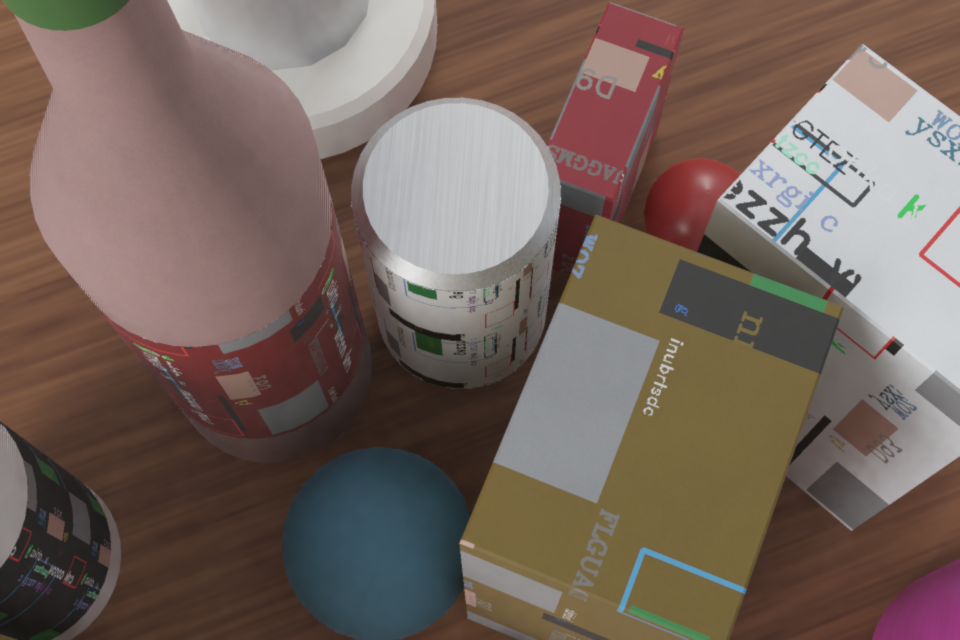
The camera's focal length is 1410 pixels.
- I'm trying to tell which is farther from the camera, the ball at pixel column 376, row 544 or the box at pixel column 872, row 256.
- the ball
- What's the camera's distance to the can at pixel column 458, row 238, in centimeters?
- 43.4 cm
- Check: the spot at pixel column 429, row 93 nearer than 100 cm to camera?
- yes
- Please tell me the depth of the spot at pixel column 46, row 268 as seen from the camera. Give it in centimeters.
- 56.2 cm
- Is the spot at pixel column 113, row 26 further back in the scene than the spot at pixel column 528, row 365?
- no
